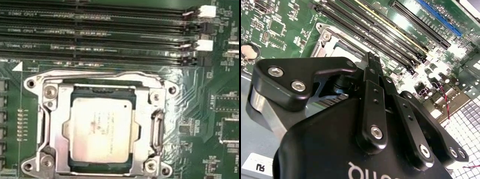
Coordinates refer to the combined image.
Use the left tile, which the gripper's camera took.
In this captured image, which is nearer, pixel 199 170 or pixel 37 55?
pixel 37 55

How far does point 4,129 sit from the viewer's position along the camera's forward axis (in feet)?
0.632

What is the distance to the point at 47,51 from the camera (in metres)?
0.198

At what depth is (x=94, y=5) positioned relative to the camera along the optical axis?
202 millimetres

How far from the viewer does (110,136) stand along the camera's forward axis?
0.204 meters

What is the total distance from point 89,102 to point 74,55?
32mm

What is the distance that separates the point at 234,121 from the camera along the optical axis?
0.755 feet

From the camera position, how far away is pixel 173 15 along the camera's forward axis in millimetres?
214

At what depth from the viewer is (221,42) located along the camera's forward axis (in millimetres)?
225

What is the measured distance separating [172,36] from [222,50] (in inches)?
1.45

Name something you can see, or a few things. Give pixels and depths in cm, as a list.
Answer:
- green motherboard [225,137]: 22.9 cm
- cpu [101,130]: 20.2 cm

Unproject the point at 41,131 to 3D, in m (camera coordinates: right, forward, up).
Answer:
(-0.052, 0.198, -0.028)

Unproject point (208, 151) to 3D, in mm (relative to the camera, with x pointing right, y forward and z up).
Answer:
(61, 227, -44)

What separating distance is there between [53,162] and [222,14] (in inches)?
5.94

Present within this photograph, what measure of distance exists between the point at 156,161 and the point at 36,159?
80mm

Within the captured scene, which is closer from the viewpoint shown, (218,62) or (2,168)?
(2,168)

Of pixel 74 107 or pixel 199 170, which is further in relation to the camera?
pixel 199 170

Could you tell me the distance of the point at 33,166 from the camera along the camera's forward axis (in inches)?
7.87
